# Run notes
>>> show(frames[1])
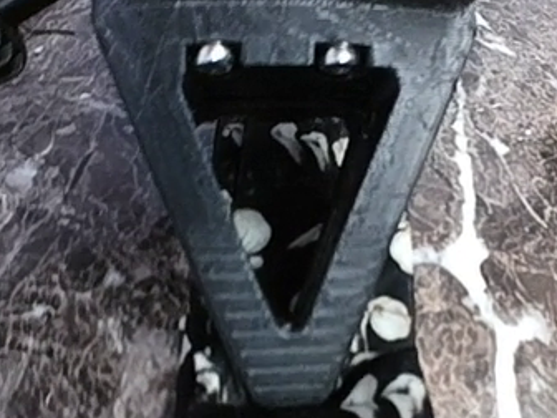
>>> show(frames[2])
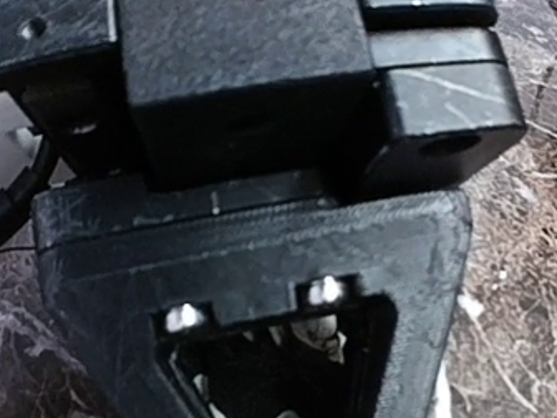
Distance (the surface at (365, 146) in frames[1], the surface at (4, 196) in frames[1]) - 4.5 inches
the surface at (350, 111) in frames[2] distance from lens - 2.7 inches
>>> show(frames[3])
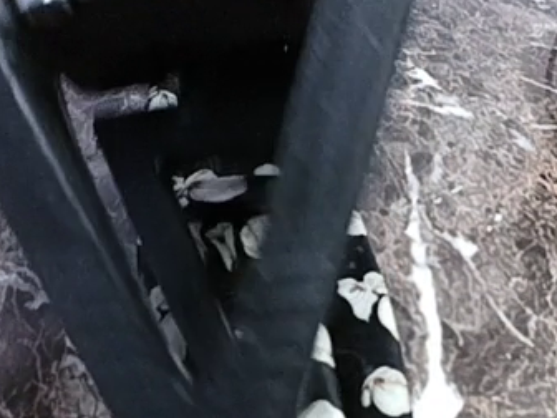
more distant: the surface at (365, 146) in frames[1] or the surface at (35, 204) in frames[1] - The surface at (35, 204) in frames[1]
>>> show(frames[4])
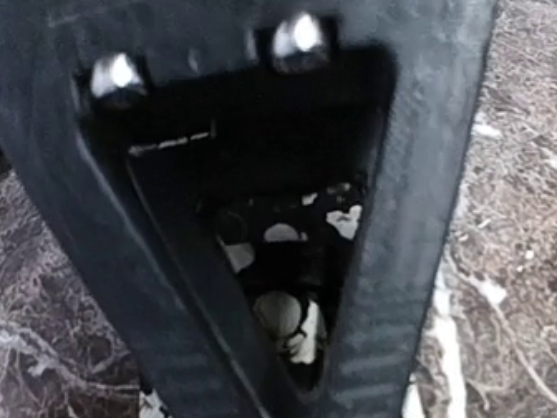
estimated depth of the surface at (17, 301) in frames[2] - 6.0 inches
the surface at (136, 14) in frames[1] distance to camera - 3.4 inches
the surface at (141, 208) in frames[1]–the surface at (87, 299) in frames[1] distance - 1.3 inches
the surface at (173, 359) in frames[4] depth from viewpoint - 2.5 inches
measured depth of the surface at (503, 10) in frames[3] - 12.1 inches
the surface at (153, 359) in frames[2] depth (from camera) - 3.0 inches
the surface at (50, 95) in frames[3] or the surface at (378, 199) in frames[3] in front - The surface at (50, 95) in frames[3]
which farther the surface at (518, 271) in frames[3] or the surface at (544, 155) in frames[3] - The surface at (544, 155) in frames[3]
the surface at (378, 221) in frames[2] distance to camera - 3.2 inches
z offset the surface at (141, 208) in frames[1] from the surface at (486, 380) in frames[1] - 1.2 inches
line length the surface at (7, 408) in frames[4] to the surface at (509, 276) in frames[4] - 5.5 inches
